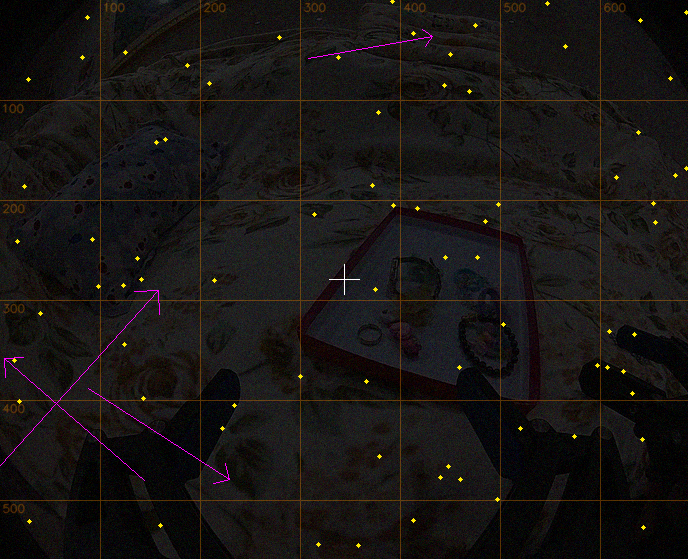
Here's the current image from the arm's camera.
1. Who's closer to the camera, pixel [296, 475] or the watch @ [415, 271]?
Pixel [296, 475].
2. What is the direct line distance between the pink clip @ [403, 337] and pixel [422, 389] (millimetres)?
54 millimeters.
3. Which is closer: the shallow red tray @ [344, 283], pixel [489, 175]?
The shallow red tray @ [344, 283].
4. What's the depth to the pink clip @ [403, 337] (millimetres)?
235 millimeters.
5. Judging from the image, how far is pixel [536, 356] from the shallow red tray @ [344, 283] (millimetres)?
216 millimeters.
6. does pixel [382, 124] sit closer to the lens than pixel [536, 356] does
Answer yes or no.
No.
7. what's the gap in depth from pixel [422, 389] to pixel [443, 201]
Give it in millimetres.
299 millimeters.
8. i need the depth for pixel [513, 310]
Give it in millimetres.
266 millimeters.
